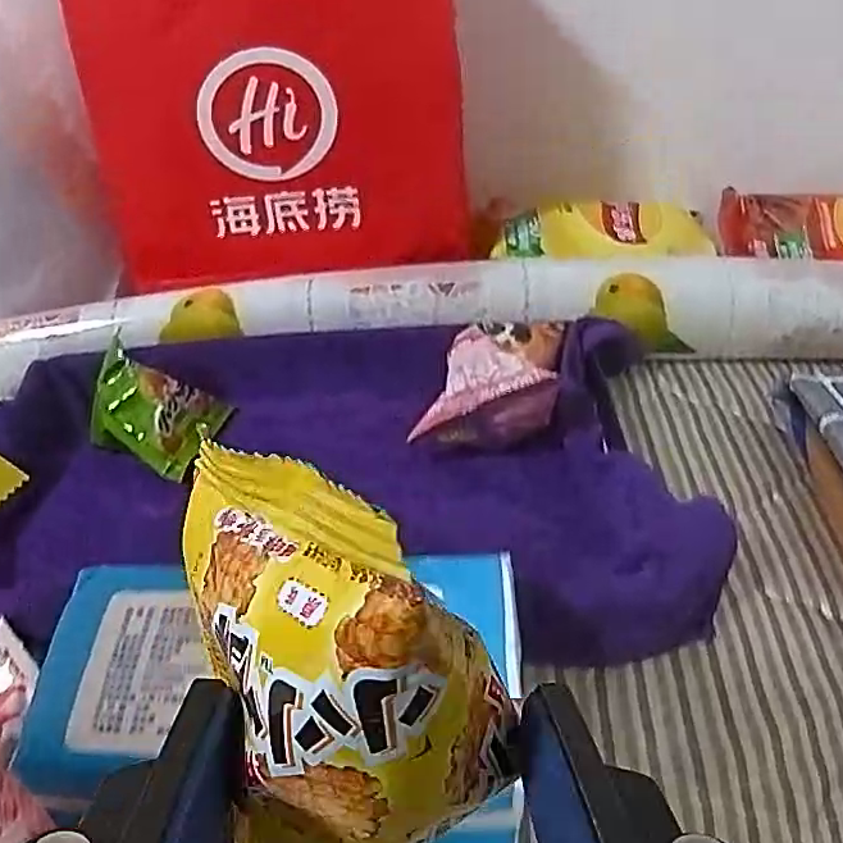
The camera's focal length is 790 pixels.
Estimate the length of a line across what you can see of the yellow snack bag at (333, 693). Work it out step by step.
Physical size ≈ 3.4 cm
Edge pixels: (244, 707), (494, 670)
Size in the image = √((494 − 244)² + (707 − 670)²) = 253 px
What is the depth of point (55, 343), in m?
0.454
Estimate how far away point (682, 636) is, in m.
0.290
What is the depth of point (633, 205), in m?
0.505
